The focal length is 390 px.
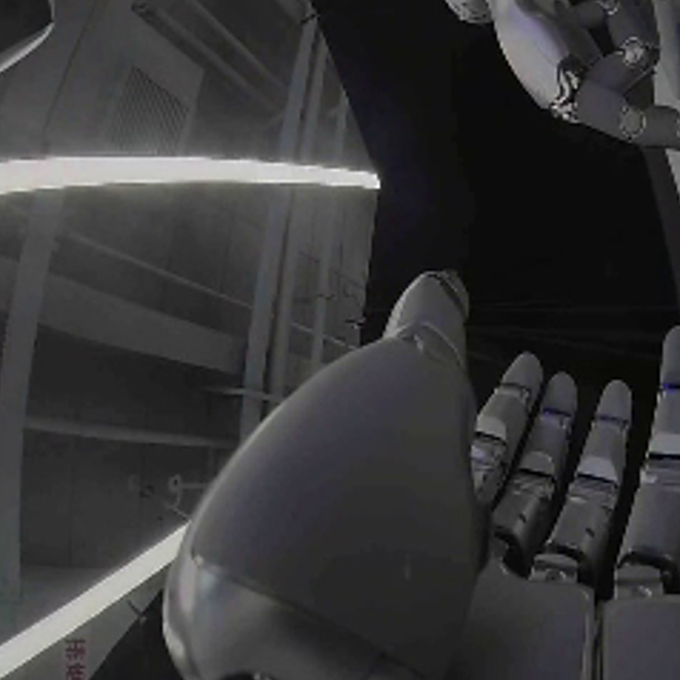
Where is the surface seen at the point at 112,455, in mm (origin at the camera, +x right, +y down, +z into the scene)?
(-1535, 625, 2372)

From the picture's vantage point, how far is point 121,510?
237.9 centimetres

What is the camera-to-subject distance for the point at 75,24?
193.2 cm

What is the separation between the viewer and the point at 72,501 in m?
2.186

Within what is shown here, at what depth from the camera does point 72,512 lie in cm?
218.3

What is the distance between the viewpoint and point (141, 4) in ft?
6.830

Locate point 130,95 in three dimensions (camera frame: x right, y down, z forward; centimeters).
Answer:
(-135.6, -119.9, 209.8)

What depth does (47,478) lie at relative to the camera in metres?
2.090

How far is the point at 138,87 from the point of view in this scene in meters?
2.132

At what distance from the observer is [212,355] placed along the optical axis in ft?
6.988

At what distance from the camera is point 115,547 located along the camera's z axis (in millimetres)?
2342

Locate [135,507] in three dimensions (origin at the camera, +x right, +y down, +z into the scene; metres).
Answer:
(-1.424, 0.922, 2.440)

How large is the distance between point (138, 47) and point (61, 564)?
2.724 metres
